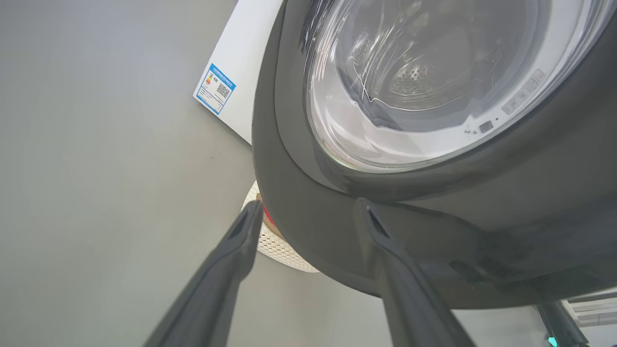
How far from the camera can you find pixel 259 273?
18.93 inches

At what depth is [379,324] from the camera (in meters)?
0.615

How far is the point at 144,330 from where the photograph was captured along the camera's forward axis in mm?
321

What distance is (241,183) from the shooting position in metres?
0.568
